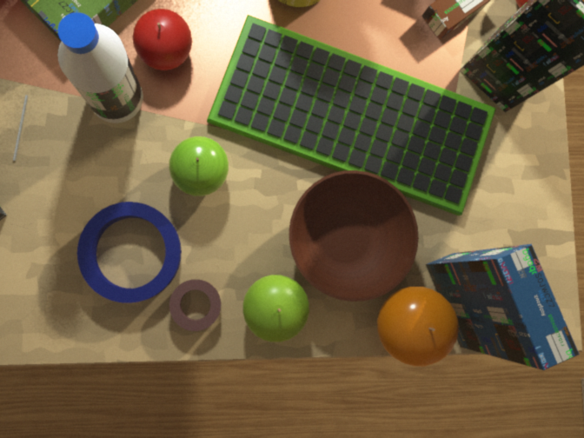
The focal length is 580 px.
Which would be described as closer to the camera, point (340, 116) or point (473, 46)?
point (340, 116)

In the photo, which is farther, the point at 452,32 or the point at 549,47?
the point at 452,32

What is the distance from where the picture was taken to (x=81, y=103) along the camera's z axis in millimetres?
631

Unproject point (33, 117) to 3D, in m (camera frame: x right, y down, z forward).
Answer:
(-0.282, -0.110, 0.623)

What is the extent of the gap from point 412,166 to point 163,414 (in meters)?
1.008

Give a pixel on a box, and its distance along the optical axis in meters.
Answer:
(504, 305), 0.507 meters

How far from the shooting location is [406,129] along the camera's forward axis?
2.142 ft

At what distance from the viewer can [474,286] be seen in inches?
21.76

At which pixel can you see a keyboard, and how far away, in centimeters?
(352,114), 64.8 centimeters

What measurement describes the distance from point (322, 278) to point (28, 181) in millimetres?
334

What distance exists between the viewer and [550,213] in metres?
0.680

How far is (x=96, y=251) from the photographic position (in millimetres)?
613

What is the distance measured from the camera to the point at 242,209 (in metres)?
0.640

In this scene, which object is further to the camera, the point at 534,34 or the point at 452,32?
the point at 452,32

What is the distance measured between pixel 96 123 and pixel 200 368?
2.974 ft

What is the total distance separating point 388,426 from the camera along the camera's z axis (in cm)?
144.6

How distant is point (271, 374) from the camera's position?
1426 mm

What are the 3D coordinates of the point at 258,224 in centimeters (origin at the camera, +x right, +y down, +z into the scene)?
(-3.7, 0.6, 64.0)

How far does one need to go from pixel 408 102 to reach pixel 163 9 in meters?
0.283
